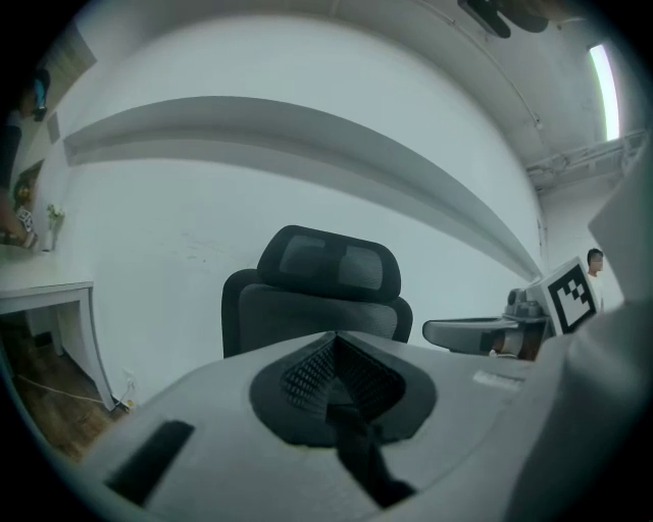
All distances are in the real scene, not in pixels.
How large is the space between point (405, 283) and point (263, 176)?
0.655m

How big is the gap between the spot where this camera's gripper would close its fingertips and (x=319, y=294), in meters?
0.310

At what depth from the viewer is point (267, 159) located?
45.7 centimetres

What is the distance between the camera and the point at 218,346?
402mm

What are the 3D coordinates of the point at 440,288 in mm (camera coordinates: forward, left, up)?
(626, -527, -133)

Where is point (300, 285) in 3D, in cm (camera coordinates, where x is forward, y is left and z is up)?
(40.2, 7.4, -7.0)

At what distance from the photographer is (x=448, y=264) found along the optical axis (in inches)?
25.34

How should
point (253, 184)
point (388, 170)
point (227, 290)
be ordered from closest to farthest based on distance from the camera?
point (227, 290) → point (253, 184) → point (388, 170)

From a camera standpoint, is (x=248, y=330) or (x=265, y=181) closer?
(x=248, y=330)

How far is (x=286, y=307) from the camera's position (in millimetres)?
398

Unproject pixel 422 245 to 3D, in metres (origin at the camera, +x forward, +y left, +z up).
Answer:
(0.602, -0.408, 0.064)

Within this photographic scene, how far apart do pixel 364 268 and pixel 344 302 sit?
0.371ft

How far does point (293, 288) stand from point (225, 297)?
18.0 cm

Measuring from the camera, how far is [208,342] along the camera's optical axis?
395 millimetres

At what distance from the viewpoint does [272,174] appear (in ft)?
1.517

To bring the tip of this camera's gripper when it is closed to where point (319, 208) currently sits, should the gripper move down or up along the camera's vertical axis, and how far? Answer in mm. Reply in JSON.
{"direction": "up", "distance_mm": 226}

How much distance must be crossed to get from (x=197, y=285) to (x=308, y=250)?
0.377m

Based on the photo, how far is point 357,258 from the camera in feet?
1.438

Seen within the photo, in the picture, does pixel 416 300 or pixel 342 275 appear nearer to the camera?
pixel 342 275

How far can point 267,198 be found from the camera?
459 mm

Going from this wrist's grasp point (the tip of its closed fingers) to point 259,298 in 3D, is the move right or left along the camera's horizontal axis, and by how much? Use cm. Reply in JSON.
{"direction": "left", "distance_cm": 19.1}

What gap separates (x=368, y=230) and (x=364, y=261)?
0.517 feet

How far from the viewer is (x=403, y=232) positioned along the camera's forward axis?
57.6 cm

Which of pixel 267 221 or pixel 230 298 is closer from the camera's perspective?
pixel 230 298

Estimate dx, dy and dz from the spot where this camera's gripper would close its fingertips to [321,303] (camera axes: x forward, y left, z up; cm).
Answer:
(30.9, 2.6, -6.8)

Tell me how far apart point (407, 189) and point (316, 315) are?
620 millimetres

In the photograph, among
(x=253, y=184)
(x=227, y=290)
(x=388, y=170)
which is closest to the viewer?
(x=227, y=290)
